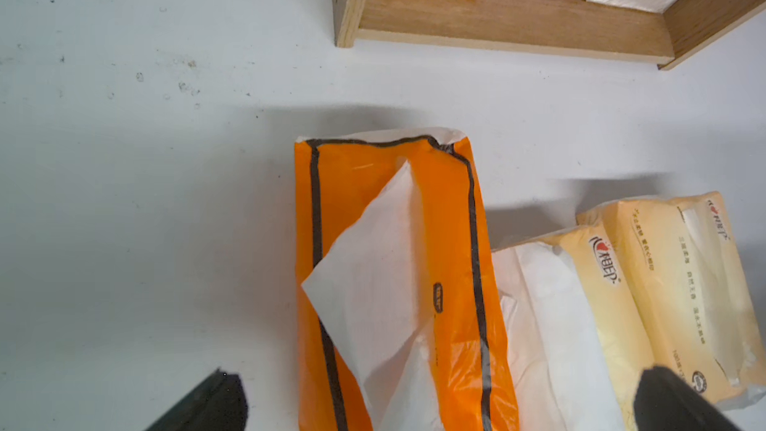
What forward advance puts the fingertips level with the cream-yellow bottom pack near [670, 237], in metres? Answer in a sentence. The forward offset of the cream-yellow bottom pack near [670, 237] from the gripper's fingertips along the tool axis is 0.16m.
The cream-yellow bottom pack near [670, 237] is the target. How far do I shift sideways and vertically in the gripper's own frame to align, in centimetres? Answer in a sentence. The alignment correction needed for the cream-yellow bottom pack near [670, 237] in the tool frame is 15cm to the right and 8cm down.
